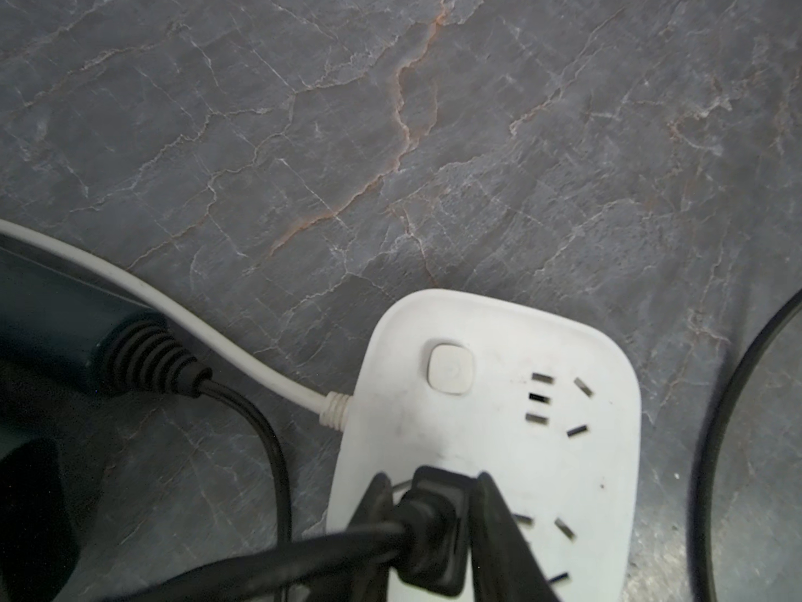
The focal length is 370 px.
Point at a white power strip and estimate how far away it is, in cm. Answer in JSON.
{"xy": [531, 417], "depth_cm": 12.4}
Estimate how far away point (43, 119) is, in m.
0.17
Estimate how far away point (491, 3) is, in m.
0.19
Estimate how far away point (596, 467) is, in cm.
12.2
